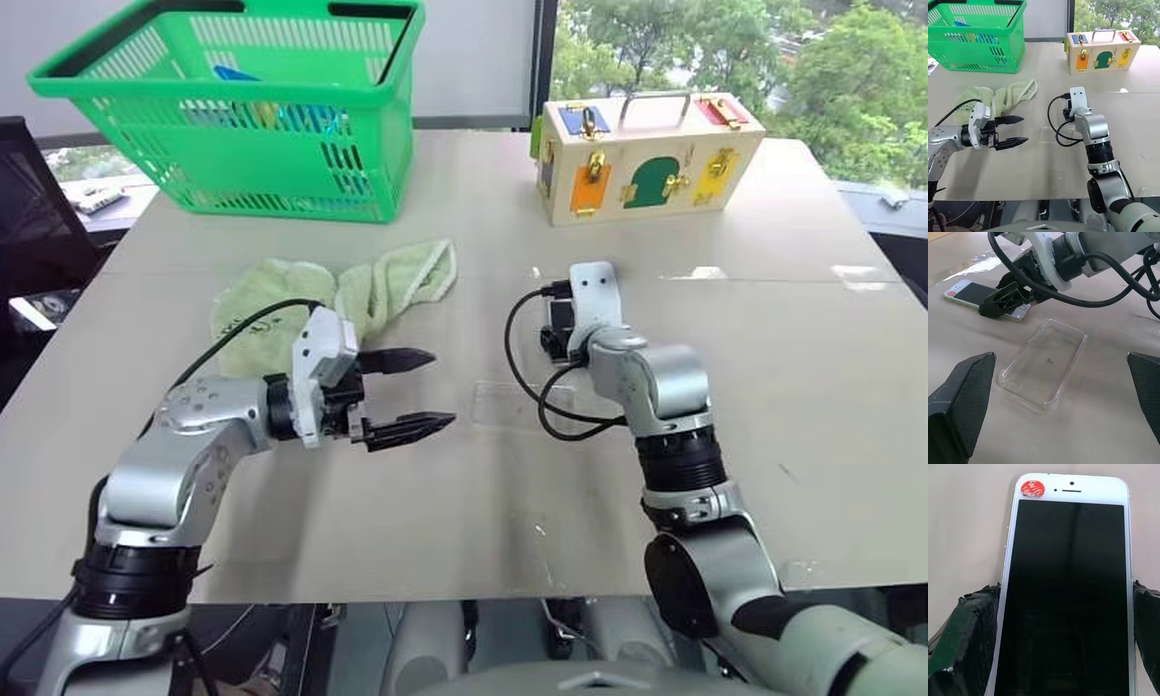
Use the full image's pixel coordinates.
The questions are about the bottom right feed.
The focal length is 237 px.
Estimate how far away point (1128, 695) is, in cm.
8.6
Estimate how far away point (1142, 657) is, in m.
0.09
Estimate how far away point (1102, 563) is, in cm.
10.2
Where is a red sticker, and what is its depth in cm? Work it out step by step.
Pixel: (1031, 487)
Endpoints: (1021, 487), (1044, 489)
Size in the image = √((1044 − 1021)² + (489 − 487)²) = 23 px
Physical size ≈ 1.2 cm
Distance from the camera = focal length × physical size ÷ size in the image = 237 × 1.2 ÷ 23 = 12.4 cm
